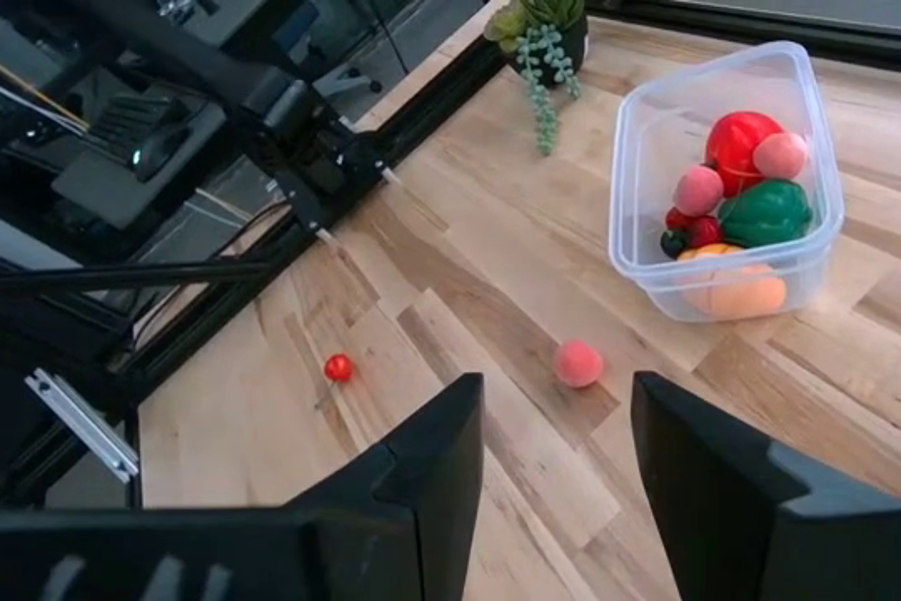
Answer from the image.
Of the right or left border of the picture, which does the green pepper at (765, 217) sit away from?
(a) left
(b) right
(a) left
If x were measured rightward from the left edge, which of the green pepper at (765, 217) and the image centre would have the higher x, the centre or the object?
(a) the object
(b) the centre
(a) the object
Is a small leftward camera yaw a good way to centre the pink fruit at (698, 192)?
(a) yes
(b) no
(b) no
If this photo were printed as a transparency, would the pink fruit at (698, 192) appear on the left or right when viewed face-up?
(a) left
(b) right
(b) right
